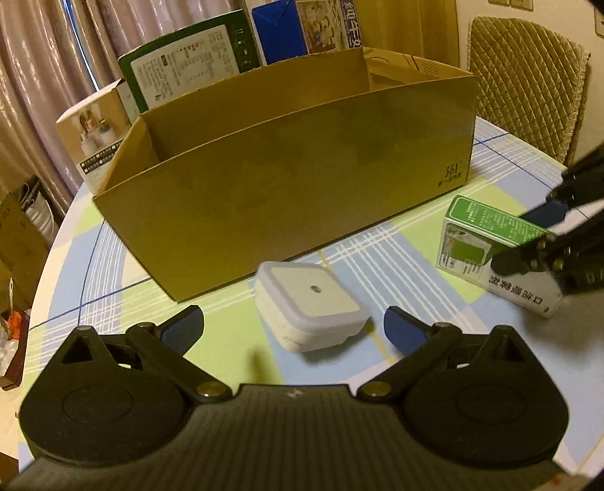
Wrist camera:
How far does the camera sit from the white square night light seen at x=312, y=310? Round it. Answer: I'd say 16 centimetres.
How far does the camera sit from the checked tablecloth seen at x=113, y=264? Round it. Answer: I'd say 31 centimetres.
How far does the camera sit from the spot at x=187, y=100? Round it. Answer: I'd say 31 centimetres.
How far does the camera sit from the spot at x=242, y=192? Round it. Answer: I'd say 19 centimetres.
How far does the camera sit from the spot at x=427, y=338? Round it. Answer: I'd say 9 centimetres.
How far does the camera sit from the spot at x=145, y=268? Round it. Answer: I'd say 21 centimetres.
